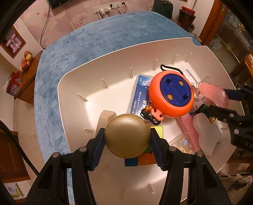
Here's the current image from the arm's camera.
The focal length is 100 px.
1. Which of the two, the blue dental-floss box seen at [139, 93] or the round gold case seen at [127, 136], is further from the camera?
The blue dental-floss box.
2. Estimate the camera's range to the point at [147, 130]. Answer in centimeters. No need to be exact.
Roughly 10 cm.
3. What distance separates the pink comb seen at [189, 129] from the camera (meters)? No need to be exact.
Roughly 0.15 m.
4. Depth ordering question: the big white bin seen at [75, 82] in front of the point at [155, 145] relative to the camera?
No.
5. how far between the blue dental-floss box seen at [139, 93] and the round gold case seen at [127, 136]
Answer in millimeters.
Roughly 84 mm.
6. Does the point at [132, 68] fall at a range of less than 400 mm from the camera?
Yes.
